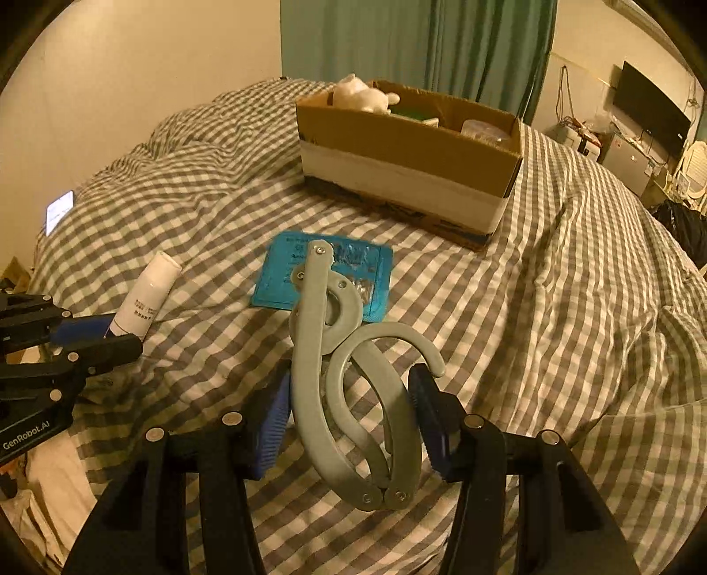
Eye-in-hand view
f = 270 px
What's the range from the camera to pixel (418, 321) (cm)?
I'd say 18.5 cm.
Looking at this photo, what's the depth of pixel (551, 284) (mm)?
205 mm, roughly.
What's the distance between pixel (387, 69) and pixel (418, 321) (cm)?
Around 172.2 cm, point to point.
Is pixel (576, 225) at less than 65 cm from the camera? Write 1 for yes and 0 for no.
1
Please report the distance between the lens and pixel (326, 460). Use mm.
It's 86 mm away.
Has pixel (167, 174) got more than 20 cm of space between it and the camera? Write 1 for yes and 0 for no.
1
